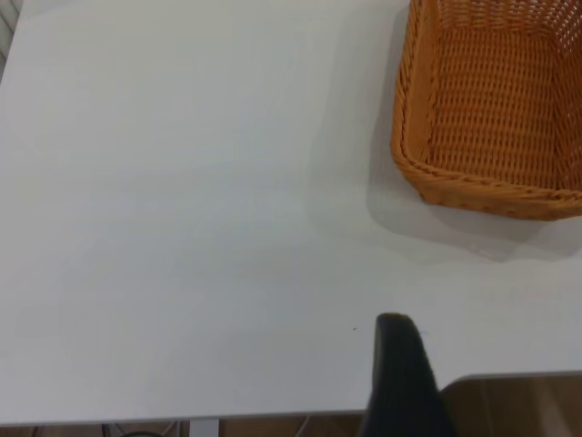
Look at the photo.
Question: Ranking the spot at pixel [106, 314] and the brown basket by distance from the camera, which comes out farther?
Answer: the brown basket

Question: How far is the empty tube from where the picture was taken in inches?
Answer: can't see any empty tube

